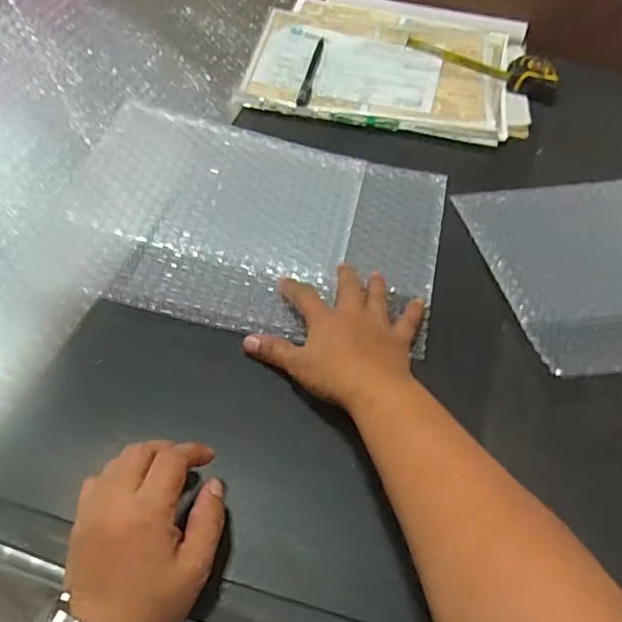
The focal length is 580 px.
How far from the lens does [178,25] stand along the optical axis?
69.8cm

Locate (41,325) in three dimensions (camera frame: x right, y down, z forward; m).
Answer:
(-0.209, 0.011, 0.450)

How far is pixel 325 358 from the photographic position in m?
0.407

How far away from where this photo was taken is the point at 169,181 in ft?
1.783

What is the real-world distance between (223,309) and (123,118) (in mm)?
244

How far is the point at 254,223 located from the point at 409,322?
0.557ft

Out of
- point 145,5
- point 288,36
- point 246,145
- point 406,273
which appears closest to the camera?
point 406,273

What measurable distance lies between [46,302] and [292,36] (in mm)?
499

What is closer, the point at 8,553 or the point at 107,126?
the point at 8,553

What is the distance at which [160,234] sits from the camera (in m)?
0.513

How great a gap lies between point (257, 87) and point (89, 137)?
0.220 metres

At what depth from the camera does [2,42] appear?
578 millimetres

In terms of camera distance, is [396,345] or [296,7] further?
[296,7]

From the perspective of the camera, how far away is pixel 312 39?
2.492ft

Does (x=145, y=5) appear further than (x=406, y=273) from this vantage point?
Yes

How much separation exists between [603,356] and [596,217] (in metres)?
0.187

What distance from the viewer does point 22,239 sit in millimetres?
479

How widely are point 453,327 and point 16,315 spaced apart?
0.346m

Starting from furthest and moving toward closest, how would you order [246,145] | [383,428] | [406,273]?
[246,145] → [406,273] → [383,428]

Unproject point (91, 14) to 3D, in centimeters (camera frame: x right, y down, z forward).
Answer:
(-24.1, -32.5, 63.8)

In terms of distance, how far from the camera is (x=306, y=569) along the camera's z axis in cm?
35.7

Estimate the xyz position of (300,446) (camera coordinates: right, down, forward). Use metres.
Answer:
(-0.007, 0.097, 0.416)

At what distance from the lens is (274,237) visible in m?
0.523
